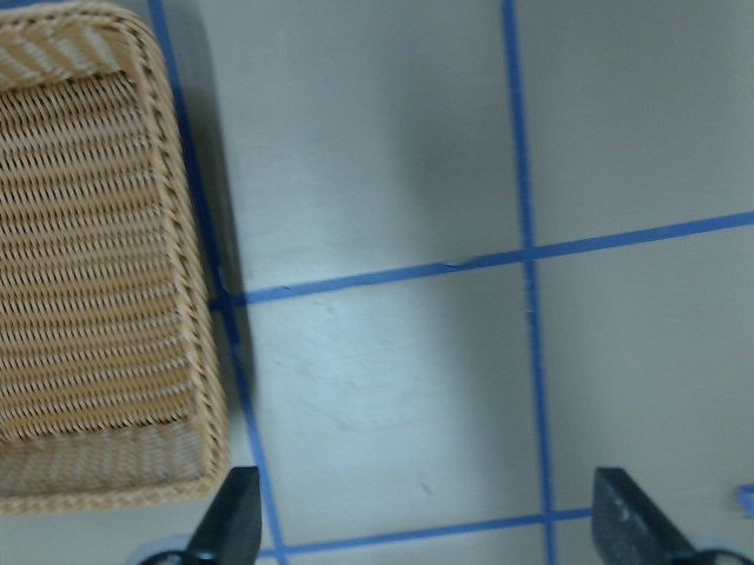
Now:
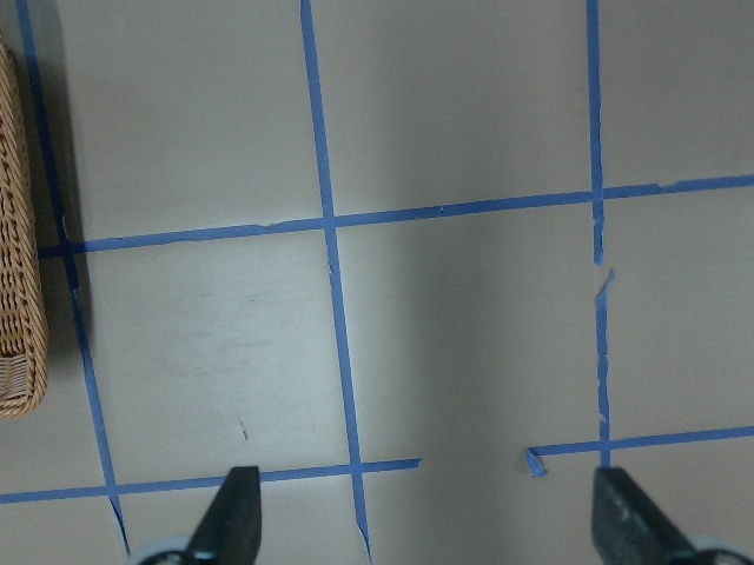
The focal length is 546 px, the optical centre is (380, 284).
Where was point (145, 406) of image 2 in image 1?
[317, 465]
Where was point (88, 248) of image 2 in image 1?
[249, 300]
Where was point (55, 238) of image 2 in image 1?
[213, 291]
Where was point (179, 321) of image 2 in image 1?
[353, 373]
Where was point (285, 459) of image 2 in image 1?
[471, 511]
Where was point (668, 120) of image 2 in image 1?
out of view
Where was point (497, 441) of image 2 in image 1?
[705, 481]
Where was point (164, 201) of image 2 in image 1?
[334, 243]
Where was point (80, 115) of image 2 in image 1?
[235, 150]
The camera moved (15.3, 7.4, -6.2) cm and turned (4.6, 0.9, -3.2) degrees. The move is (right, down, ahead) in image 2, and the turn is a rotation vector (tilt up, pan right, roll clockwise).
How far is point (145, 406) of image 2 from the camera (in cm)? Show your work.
In image 1: (317, 465)
Lens distortion: small
Corrected for the turn = (317, 465) rotated by (-4.6, -0.9, 3.2) degrees = (295, 511)
Disparity in x = 295 − 145 = 150 px
Pixels from centre = 295 − 380 = -85 px
Depth = (focal length × move right − pixels from centre × move ahead) / disparity = (546 × 15.3 − (-85) × (-6.2)) / 150 = (8353.8 − 527) / 150 = 7826.8 / 150 = 52.2 cm
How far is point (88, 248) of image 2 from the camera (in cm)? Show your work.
In image 1: (249, 300)
Lens distortion: small
Corrected for the turn = (249, 300) rotated by (-4.6, -0.9, 3.2) degrees = (237, 337)
Disparity in x = 237 − 88 = 149 px
Pixels from centre = 237 − 380 = -143 px
Depth = (focal length × move right − pixels from centre × move ahead) / disparity = (546 × 15.3 − (-143) × (-6.2)) / 149 = (8353.8 − 886.6) / 149 = 7467.2 / 149 = 50.1 cm
